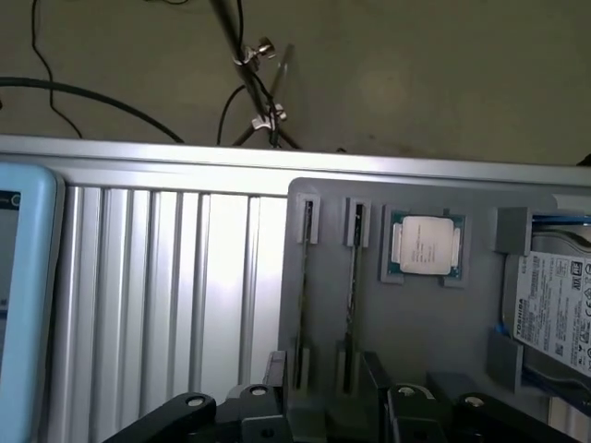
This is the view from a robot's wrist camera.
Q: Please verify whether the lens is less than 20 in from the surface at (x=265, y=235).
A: Yes.
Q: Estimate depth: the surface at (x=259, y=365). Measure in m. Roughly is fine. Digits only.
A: 0.29
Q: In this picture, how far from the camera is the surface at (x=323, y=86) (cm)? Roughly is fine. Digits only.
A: 116
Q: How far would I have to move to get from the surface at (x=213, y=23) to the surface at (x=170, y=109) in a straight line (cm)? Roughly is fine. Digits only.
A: 31
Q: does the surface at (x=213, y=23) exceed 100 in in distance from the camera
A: No.
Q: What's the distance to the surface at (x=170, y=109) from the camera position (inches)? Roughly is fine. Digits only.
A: 46
